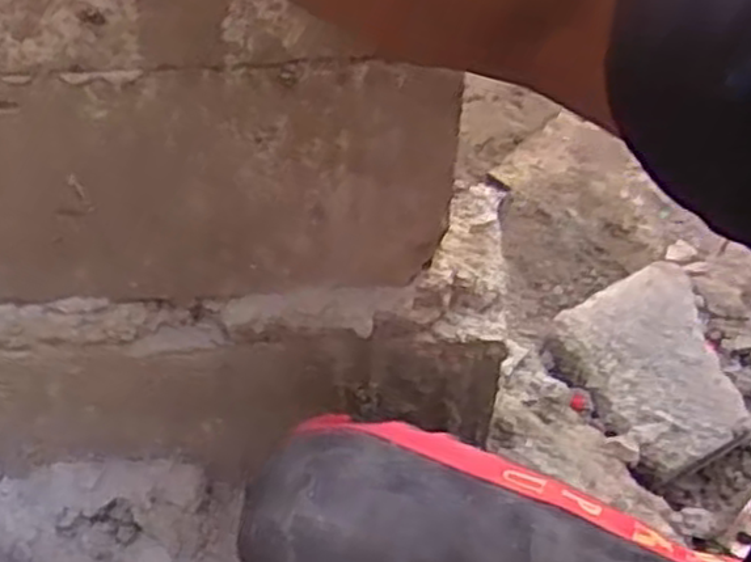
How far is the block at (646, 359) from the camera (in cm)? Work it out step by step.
Edges: (602, 290), (696, 462)
Real size ≈ 19.8 cm
Apparent size = √((696 − 602)² + (462 − 290)²) = 196 px
Focal length ≈ 940 px
Depth = focal length × real size ÷ apparent size = 940 × 19.8 ÷ 196 = 95.0 cm
